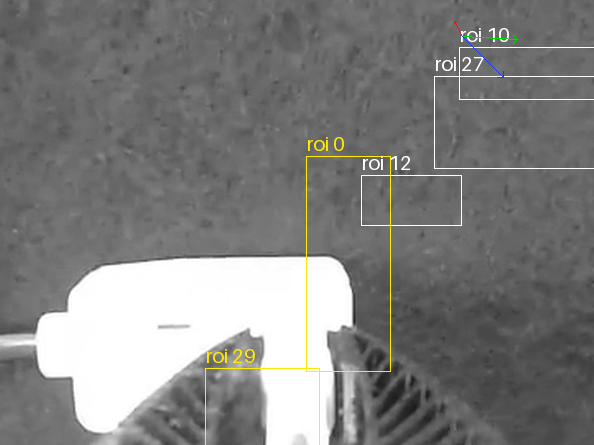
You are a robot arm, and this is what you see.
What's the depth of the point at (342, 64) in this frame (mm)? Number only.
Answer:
145
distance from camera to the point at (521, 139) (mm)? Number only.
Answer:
145
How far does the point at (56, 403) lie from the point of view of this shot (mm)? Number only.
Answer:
151
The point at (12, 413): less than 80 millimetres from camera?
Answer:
no
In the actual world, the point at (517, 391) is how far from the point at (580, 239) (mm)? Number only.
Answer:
34
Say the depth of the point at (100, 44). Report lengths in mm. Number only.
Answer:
146
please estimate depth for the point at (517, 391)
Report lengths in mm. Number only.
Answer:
149
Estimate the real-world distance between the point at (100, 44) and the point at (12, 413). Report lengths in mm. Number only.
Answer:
75
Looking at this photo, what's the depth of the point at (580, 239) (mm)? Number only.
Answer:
146
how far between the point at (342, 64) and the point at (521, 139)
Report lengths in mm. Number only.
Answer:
38
